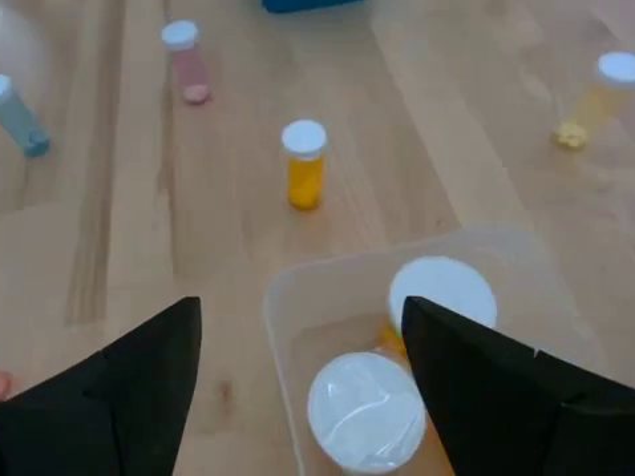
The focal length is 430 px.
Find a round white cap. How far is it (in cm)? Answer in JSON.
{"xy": [439, 278], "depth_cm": 18.9}
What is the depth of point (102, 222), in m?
0.306
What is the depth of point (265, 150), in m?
0.327
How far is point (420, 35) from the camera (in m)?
0.378
